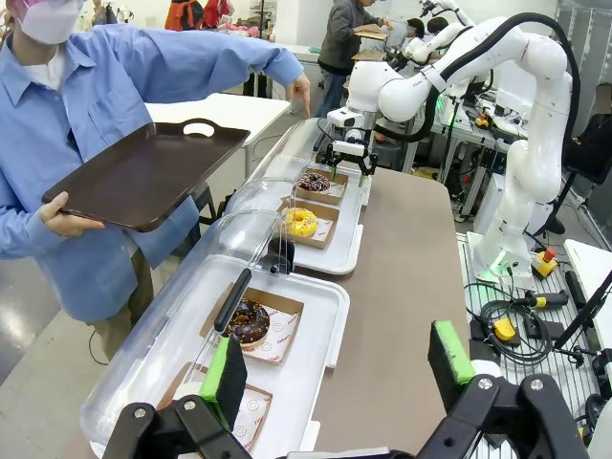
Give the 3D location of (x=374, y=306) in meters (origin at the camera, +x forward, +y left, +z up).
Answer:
(0.651, -0.132, -0.139)

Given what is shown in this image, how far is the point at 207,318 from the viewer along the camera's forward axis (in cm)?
56.0

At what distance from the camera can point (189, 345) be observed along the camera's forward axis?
1.685 feet

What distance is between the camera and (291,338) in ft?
1.829

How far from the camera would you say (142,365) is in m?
0.470

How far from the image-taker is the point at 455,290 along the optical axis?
0.706 meters

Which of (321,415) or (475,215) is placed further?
(475,215)

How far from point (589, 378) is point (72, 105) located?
1.405 meters

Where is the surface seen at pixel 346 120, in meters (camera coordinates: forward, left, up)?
(0.809, -0.099, 0.276)

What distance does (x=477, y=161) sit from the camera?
2678 millimetres

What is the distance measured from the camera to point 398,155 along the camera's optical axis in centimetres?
293.0

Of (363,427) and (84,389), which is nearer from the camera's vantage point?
(363,427)

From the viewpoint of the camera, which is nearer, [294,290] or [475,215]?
[294,290]

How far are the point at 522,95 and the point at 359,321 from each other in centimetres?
271.2

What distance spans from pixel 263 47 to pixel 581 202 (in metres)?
4.203

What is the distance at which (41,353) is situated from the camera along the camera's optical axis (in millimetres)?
1282

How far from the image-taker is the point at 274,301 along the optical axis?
0.601 meters

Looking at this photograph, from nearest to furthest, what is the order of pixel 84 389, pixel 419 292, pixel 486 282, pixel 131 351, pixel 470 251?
pixel 131 351 < pixel 419 292 < pixel 486 282 < pixel 470 251 < pixel 84 389

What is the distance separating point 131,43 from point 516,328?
1.161m

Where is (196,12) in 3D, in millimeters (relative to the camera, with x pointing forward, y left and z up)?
(3218, 1231, 2500)

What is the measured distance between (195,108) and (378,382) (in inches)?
52.46

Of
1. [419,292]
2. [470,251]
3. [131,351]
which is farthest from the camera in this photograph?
[470,251]

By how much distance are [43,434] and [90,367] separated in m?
0.418
